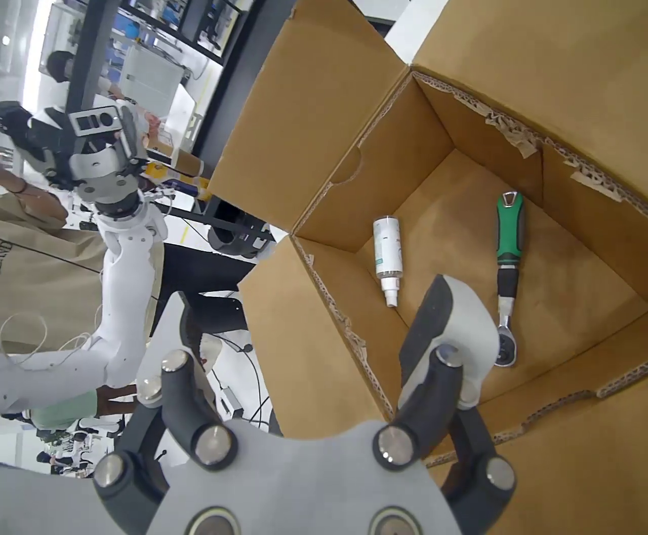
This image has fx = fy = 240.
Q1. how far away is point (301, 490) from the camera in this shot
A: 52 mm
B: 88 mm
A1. A

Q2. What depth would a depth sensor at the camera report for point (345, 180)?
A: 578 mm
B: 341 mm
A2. B

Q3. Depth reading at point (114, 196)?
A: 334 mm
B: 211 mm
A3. A

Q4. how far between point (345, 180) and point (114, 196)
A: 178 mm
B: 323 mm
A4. B

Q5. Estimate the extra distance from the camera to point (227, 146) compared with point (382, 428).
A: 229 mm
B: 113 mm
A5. A

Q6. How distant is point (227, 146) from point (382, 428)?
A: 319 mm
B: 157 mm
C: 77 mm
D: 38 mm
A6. A

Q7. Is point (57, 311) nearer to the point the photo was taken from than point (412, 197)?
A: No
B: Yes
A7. A

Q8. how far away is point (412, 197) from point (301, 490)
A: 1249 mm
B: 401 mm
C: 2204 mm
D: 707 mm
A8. B

